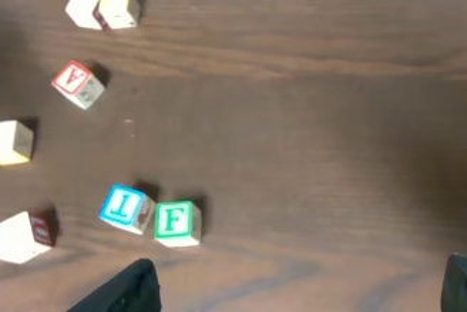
Project the centers of the cream-faced wooden cube at (6, 150) and the green block at (177, 215) onto the image's horizontal axis. Which end of the resulting interval, left or right, comes from the green block at (177, 215)?
Answer: right
If this image were spun half a turn, would the gripper appear right of the green block at (177, 215)?
Answer: no
